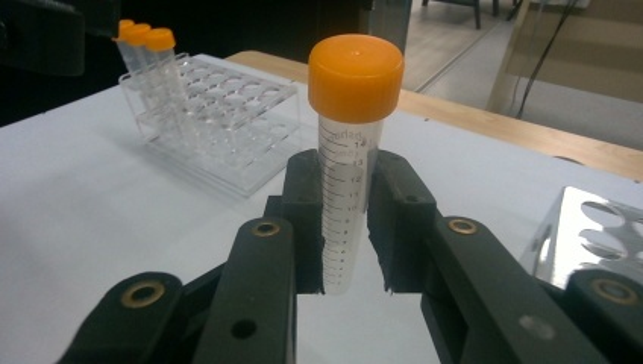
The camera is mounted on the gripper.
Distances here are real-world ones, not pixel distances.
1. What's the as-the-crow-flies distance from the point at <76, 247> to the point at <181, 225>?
3.0 in
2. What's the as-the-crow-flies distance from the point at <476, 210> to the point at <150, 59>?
11.7 in
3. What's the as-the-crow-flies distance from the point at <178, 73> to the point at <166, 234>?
5.2 in
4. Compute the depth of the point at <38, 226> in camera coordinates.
10.4 in
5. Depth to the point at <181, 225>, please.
10.4 in
